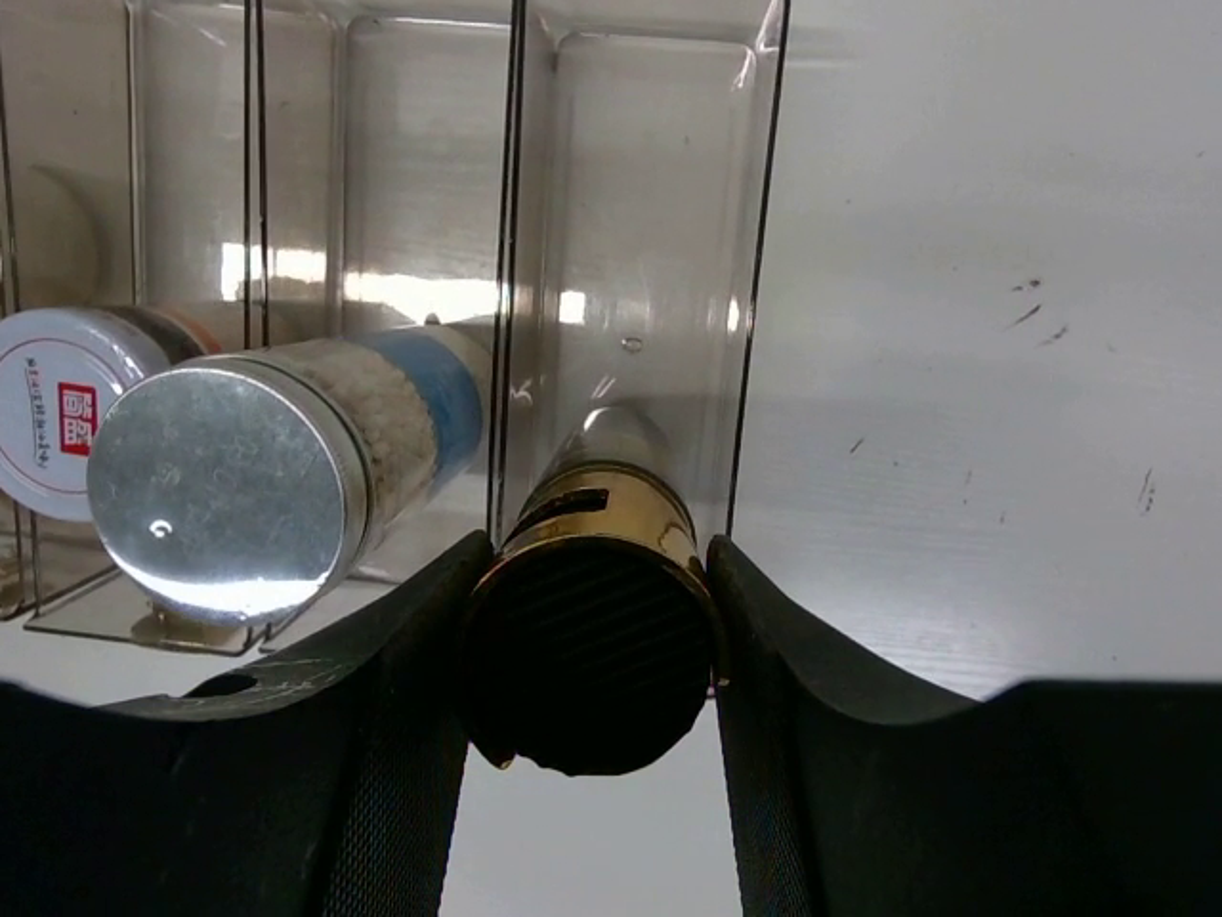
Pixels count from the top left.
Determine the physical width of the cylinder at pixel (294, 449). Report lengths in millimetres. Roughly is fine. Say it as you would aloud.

Fifty-six millimetres.

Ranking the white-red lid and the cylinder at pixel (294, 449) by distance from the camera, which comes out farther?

The white-red lid.

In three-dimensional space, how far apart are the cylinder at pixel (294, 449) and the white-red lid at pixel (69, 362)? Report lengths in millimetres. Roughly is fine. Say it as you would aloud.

One hundred five millimetres.

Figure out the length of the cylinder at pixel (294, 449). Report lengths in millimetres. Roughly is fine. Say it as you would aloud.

One hundred eight millimetres.

